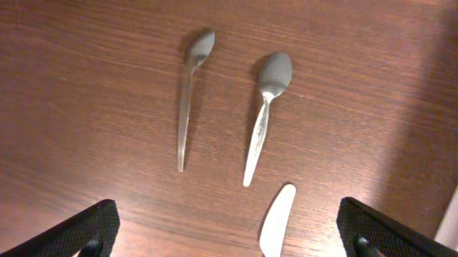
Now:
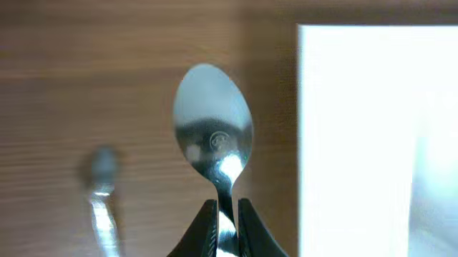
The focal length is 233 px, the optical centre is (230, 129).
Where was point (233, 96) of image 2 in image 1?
moved
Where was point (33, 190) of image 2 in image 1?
[208, 74]
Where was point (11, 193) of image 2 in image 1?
[189, 71]
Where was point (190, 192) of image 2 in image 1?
[343, 127]
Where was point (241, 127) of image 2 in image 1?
moved
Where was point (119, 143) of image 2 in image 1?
[298, 55]
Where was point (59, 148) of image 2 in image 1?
[244, 42]
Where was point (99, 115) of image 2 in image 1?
[289, 22]
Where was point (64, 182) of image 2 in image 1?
[236, 76]
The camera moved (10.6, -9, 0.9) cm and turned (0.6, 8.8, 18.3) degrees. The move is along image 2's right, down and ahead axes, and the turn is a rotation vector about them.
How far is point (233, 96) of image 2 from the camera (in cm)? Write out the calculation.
Same point in image 1: it moved, so can't triangulate
Estimated depth ≈ 8.4 cm
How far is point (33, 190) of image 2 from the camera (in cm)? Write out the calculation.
Same point in image 1: (208, 74)
Lens distortion: small
Without the rotation = (208, 74) rotated by (-0.6, -8.8, -18.3) degrees = (155, 91)
Disparity in x = 155 - 33 = 122 px
Pixels from centre = 155 - 230 = -75 px
Depth = (focal length * move right - pixels from centre * move ahead) / disparity = (233 * 10.6 - (-75) * 0.9) / 122 = (2469.8 - (-67.5)) / 122 = 2537.3 / 122 = 20.8 cm
